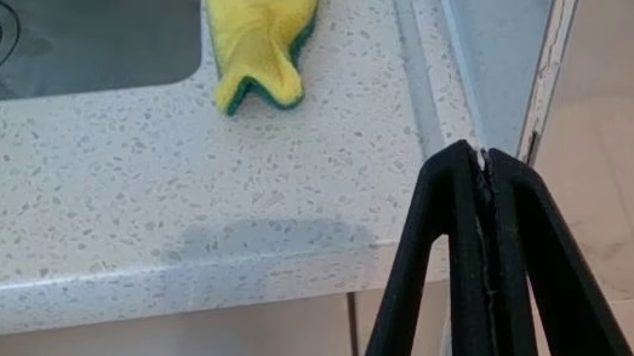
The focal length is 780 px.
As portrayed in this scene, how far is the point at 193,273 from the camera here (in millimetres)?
328

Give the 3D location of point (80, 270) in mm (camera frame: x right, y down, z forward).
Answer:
(-96, 38, 327)

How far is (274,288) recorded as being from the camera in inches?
13.30

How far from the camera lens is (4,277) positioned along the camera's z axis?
0.327 m

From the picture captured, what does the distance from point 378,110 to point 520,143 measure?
125mm

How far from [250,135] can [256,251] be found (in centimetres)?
6.1

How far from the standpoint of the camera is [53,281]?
0.326 m

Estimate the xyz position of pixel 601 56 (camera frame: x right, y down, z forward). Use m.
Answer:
(0.079, -0.034, 0.213)

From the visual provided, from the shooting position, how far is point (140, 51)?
69.6cm

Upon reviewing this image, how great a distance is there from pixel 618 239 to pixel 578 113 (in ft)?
0.262

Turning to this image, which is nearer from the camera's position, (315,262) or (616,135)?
(616,135)

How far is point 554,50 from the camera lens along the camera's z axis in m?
0.212

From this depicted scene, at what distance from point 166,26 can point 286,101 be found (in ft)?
1.251

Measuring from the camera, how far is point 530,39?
0.733ft

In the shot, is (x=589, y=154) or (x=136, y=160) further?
(x=136, y=160)

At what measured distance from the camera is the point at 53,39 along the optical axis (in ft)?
2.332

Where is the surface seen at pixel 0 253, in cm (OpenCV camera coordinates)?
(-13.0, 3.2, 33.4)

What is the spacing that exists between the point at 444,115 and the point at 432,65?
1.15 inches

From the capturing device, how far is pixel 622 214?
277 millimetres

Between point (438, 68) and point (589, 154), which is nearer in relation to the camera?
point (589, 154)

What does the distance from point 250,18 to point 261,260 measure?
0.122 m
